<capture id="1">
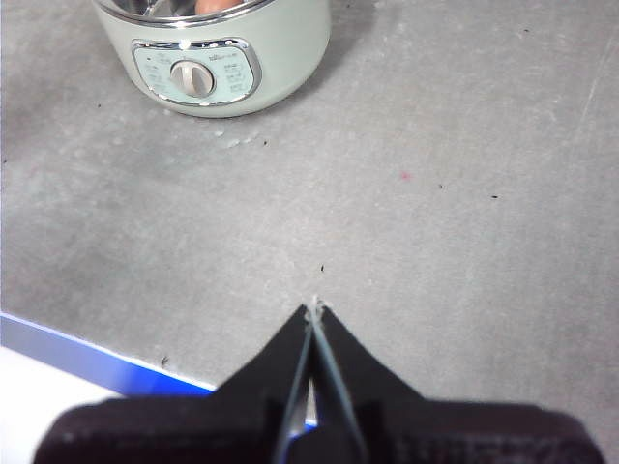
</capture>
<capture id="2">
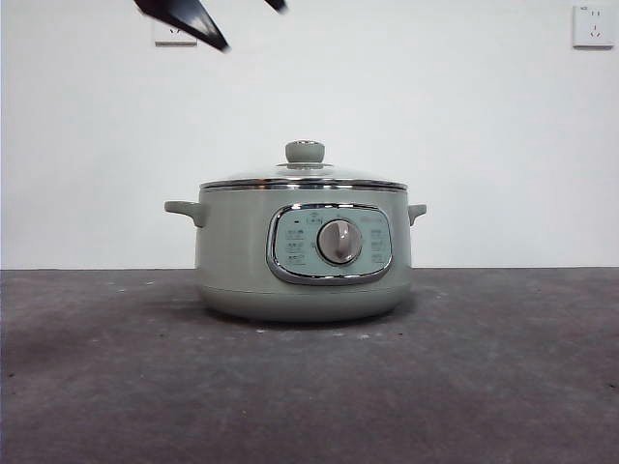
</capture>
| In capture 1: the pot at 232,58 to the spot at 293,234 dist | 17.4 cm |
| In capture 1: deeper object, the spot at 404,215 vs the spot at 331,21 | The spot at 331,21 |
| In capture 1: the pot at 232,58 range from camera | 40.5 cm |
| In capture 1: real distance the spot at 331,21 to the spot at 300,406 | 54.9 cm |
